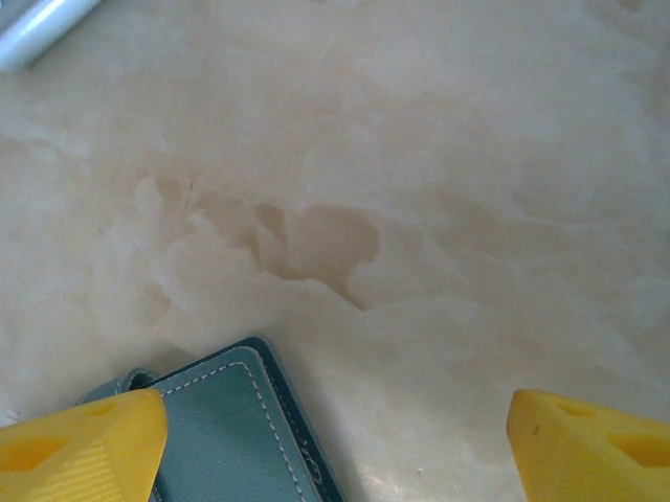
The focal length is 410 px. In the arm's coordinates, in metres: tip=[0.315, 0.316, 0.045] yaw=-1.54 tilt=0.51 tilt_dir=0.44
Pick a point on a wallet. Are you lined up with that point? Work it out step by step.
Wallet: pixel (243, 443)
Going straight down, the gripper lands at: (360, 373)
Offset right in the picture ≈ -0.031 m
Offset up in the picture ≈ -0.018 m
Picture right, in the arm's axes = (cos(yaw), sin(yaw)) = (cos(-1.54), sin(-1.54)) = (0.031, -1.000)
Picture up, in the arm's axes = (-sin(yaw), cos(yaw)) = (1.000, 0.031)
Move = offset right * picture right + offset up * picture up = -0.031 * (0.031, -1.000) + (-0.018) * (1.000, 0.031) = (-0.019, 0.030) m
Target = tip + move = (0.315, 0.316) + (-0.019, 0.030) = (0.296, 0.346) m
Distance to move = sqrt((-0.019)^2 + 0.030^2) = 0.036 m
Lined up (within 0.02 m)? 0.036 >= 0.02, so no
